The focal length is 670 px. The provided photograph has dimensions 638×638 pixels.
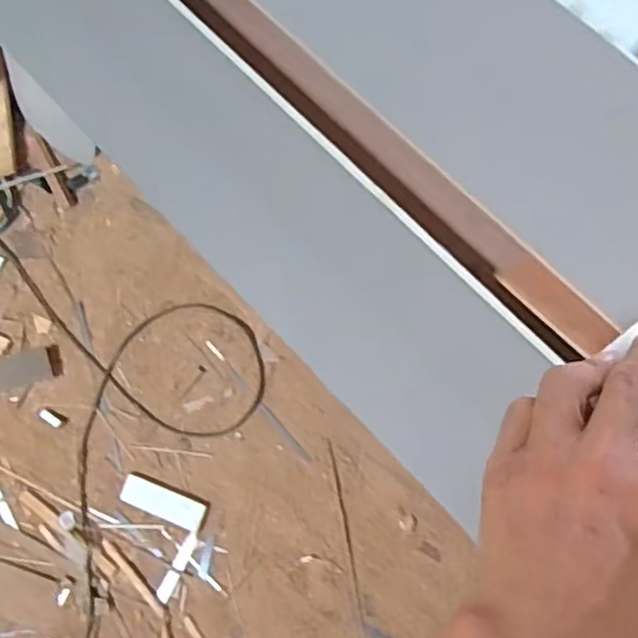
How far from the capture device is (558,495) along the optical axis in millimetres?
269

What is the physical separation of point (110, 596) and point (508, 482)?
1203 millimetres

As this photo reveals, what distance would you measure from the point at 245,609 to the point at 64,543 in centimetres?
40.7

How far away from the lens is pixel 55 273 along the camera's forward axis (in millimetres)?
1383

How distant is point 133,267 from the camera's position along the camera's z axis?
1348 mm

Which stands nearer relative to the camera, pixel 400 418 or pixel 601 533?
pixel 601 533

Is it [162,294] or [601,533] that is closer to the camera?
[601,533]

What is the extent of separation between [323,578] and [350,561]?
0.060m

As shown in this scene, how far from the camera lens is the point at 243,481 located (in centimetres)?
125.9

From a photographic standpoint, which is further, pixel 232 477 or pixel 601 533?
pixel 232 477

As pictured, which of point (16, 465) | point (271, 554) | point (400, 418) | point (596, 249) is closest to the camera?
point (400, 418)

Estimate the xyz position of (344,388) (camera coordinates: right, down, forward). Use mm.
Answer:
(15, 44, 411)

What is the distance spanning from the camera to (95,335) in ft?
4.454

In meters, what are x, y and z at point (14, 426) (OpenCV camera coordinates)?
(-0.636, 0.227, 1.350)

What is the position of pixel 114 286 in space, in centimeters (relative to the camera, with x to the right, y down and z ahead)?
(-41.8, -6.3, 135.7)

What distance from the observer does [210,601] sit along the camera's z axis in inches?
48.04

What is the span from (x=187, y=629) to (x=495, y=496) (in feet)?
3.659

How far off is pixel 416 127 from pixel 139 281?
0.949m

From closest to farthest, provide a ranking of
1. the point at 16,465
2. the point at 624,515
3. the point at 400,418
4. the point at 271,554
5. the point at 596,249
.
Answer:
the point at 624,515
the point at 400,418
the point at 596,249
the point at 271,554
the point at 16,465

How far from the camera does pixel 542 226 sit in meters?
0.484

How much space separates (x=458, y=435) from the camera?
0.393 metres

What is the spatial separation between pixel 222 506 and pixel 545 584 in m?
1.066

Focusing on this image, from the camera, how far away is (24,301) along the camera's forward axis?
4.582 ft
